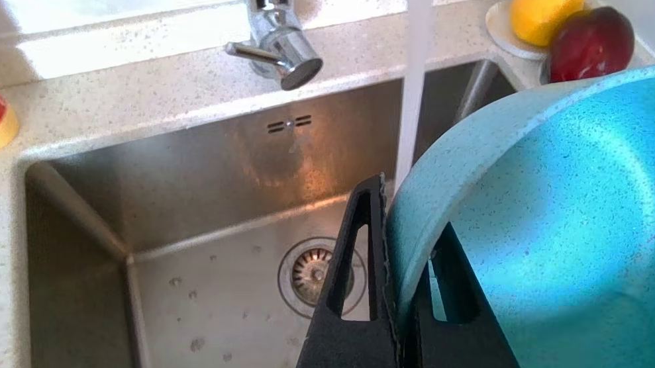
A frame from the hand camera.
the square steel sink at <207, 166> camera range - 48.3 centimeters.
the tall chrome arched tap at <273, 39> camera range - 39.2 centimeters.
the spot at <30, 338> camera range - 31.9 centimeters.
